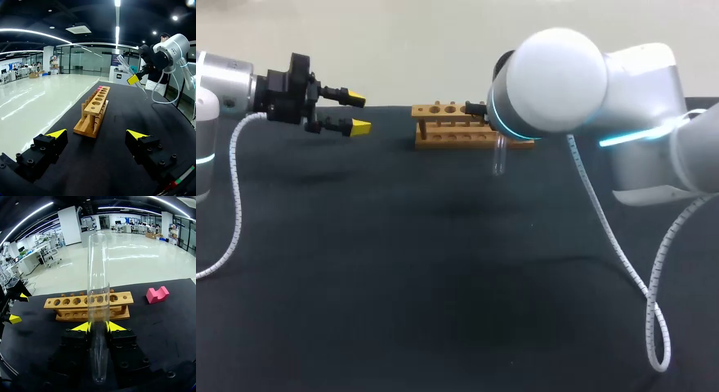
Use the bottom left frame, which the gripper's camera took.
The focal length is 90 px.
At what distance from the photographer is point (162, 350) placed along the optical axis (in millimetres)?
148

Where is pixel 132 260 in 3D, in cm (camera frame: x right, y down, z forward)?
(96.1, -93.1, 212.2)

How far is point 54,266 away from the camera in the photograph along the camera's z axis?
8.258ft

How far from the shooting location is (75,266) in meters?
2.219

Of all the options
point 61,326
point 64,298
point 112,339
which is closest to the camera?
point 112,339

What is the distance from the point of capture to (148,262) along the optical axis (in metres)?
1.972

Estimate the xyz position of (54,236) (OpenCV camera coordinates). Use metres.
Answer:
(-2.450, -3.163, 3.585)

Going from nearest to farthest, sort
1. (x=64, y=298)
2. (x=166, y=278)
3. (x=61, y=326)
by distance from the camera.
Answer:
(x=64, y=298), (x=61, y=326), (x=166, y=278)

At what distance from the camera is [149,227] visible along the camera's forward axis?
12.671ft

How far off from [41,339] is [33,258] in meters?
3.880

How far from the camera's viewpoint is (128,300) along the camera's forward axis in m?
0.189

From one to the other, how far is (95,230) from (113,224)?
3.164 meters

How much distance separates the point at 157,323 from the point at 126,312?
109 mm

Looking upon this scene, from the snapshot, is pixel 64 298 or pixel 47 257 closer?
pixel 64 298

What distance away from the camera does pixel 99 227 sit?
4801 mm

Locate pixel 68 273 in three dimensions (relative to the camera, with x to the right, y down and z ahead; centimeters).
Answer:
(-73.8, -49.7, 201.8)

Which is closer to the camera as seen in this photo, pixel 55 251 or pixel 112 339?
pixel 112 339

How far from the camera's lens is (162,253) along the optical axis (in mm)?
2428

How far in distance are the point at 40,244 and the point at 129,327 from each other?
4.704 m

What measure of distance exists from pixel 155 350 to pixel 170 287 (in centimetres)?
29.7

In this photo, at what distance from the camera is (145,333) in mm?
199

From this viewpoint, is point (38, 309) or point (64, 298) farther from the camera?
point (38, 309)

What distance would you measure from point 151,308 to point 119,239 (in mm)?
4583
